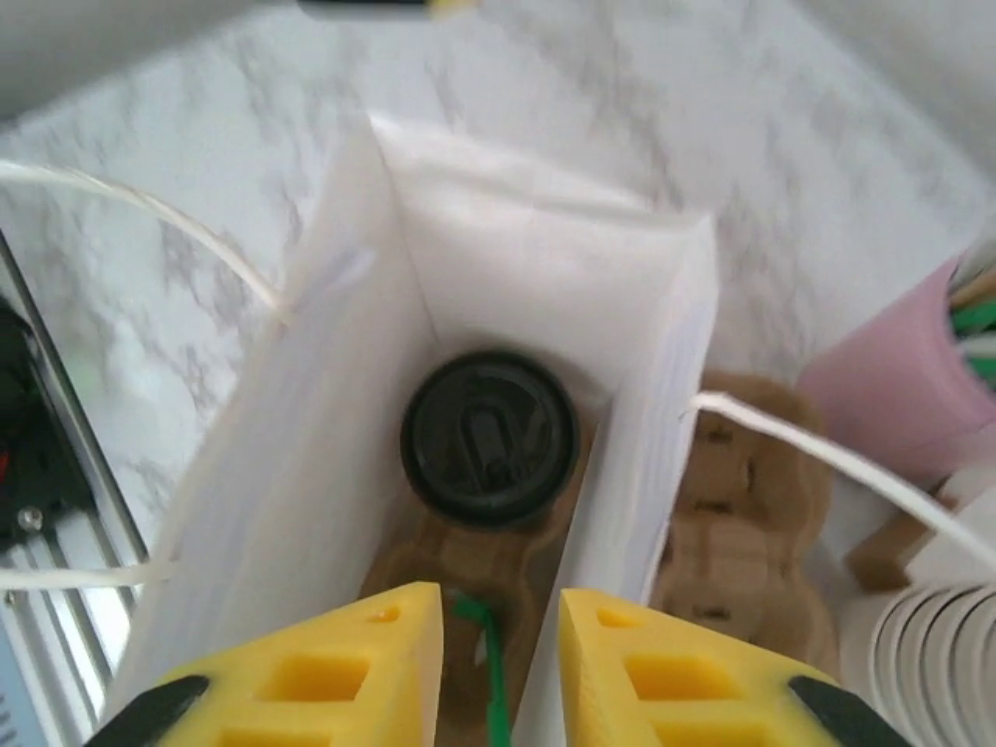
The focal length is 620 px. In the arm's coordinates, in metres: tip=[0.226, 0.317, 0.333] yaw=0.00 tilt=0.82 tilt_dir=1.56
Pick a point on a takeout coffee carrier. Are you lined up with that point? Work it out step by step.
Takeout coffee carrier: pixel (469, 551)
Where the gripper would land if lowered straight down: (495, 610)
Error right in the image ~ -0.016 m
Error up in the image ~ 0.033 m
Image right, in the arm's axes = (cos(yaw), sin(yaw)) = (cos(0.00), sin(0.00)) = (1.000, 0.000)
Image up, in the arm's axes = (-sin(yaw), cos(yaw)) = (0.000, 1.000)
Move = error right * image right + error up * image up = -0.016 * (1.000, 0.000) + 0.033 * (0.000, 1.000) = (-0.016, 0.033) m
Goal = tip + move = (0.226, 0.317) + (-0.016, 0.033) = (0.210, 0.350) m
Distance to move = sqrt((-0.016)**2 + 0.033**2) = 0.037 m
Lined up (within 0.02 m)? 0.037 >= 0.02, so no
